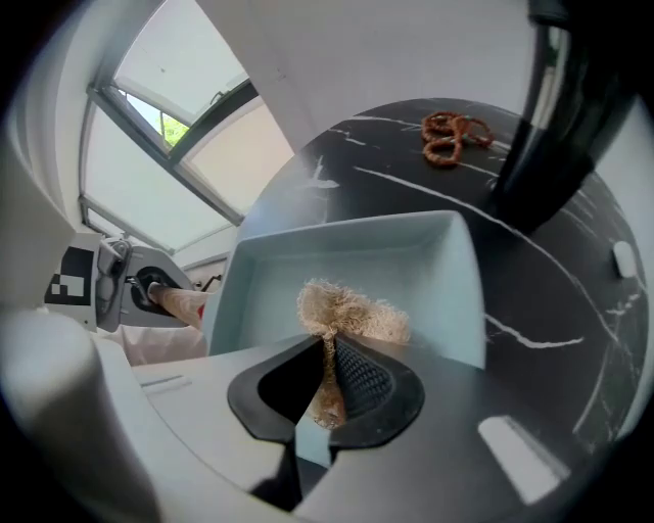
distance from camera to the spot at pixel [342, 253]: 140mm
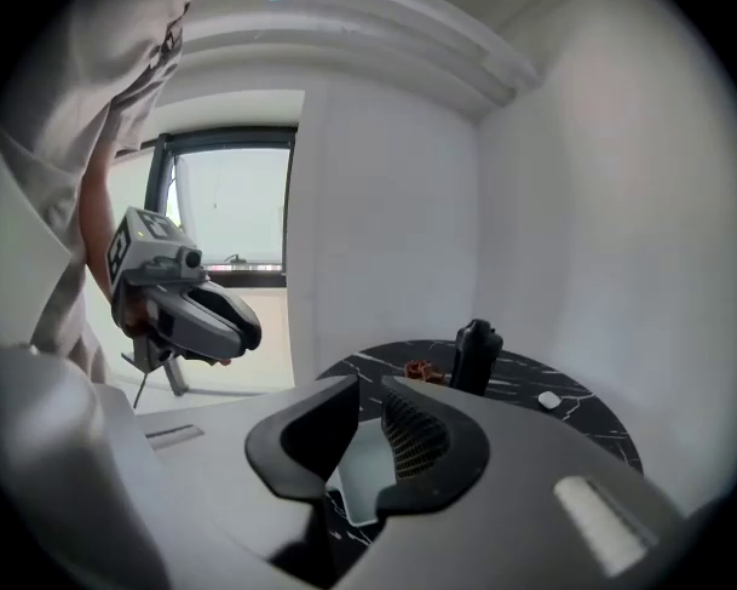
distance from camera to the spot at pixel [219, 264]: 914mm
